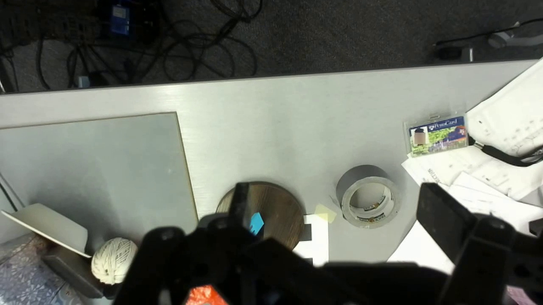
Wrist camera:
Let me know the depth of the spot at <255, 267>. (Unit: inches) Approximately 3.5 in.
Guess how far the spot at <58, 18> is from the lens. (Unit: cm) It's about 75.2 cm away.
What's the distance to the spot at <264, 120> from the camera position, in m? Roughly 0.520 m from the viewpoint.
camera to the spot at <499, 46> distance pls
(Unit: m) I'd say 1.123 m.
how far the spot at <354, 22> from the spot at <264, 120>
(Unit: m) Estimated: 0.826 m.
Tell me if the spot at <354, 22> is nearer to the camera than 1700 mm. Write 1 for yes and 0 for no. 1
